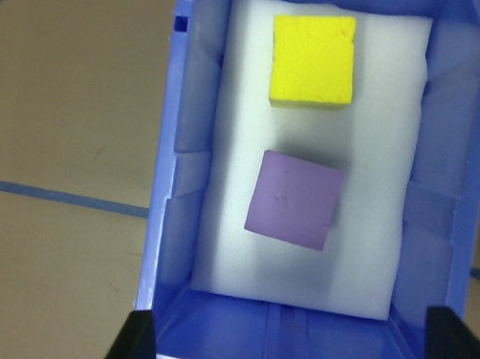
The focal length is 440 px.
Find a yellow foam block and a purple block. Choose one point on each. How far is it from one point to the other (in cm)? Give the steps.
Yellow foam block: pixel (312, 73), depth ≈ 30.9 cm
Purple block: pixel (297, 192), depth ≈ 31.4 cm
Offset in the image plane ≈ 8.4 cm
Depth offset = 31.4 − 30.9 = 0.5 cm
Total distance = √(offset in the image plane² + depth offset²) = √(8.4² + 0.5²) = 8.4 cm
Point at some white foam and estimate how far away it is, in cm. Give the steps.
Position in the image: (365, 139)
Edge pixels: (291, 304), (334, 6)
Size in the image = √((334 − 291)² + (304 − 6)²) = 301 px
Real size ≈ 25.0 cm
Depth = focal length × real size ÷ size in the image = 440 × 25.0 ÷ 301 = 36.5 cm
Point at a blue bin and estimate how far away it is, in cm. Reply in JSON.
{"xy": [225, 340], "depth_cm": 31.0}
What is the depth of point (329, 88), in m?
0.308
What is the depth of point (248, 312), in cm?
35.4
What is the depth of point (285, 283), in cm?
36.8
